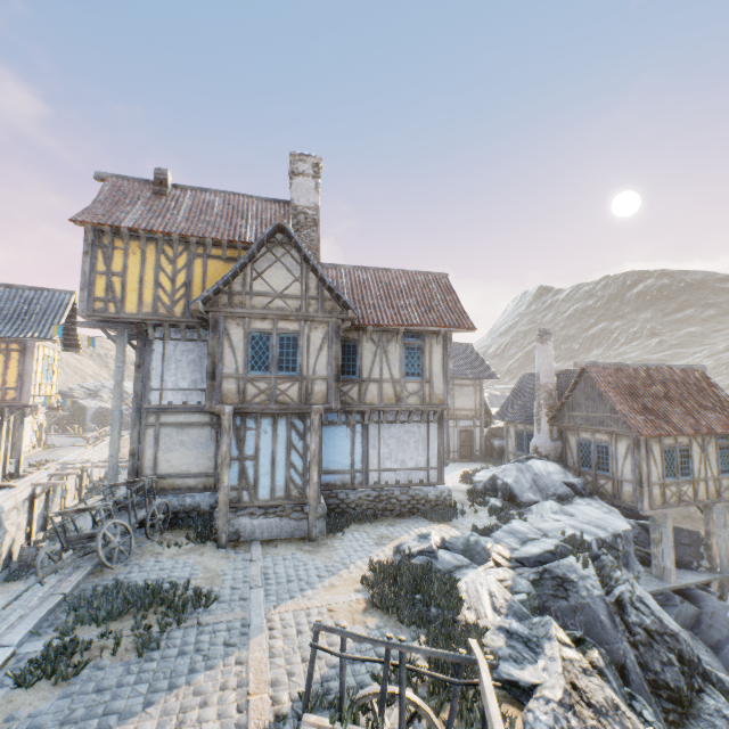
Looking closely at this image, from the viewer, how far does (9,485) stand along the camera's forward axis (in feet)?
55.6

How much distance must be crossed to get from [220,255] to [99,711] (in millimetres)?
12070

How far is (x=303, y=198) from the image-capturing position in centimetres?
1557

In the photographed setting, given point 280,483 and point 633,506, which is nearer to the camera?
point 280,483

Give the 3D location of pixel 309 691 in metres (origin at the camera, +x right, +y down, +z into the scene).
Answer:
(-0.61, 3.59, 3.99)

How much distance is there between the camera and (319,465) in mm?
11781

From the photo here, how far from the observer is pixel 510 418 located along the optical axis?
2227cm

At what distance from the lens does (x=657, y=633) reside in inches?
356

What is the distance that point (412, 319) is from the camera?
1370 centimetres

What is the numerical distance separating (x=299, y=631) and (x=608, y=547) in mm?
9630

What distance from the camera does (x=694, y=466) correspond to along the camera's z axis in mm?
15328

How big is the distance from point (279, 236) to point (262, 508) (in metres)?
8.75

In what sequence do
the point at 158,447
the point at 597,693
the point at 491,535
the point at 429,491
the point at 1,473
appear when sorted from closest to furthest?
the point at 597,693 < the point at 491,535 < the point at 158,447 < the point at 429,491 < the point at 1,473

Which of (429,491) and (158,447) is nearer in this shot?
(158,447)

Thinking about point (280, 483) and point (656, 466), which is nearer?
point (280, 483)

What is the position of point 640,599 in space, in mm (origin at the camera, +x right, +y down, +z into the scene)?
(7104, 6050, 9375)

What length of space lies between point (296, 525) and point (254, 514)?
4.45ft

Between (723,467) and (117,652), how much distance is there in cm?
2205

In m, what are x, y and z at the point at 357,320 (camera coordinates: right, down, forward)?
(-0.27, -1.59, 13.20)

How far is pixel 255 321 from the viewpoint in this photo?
1161 centimetres

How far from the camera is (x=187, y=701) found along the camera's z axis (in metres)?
5.25

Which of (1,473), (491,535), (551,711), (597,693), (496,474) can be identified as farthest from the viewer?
(1,473)

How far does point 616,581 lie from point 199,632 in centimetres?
1005
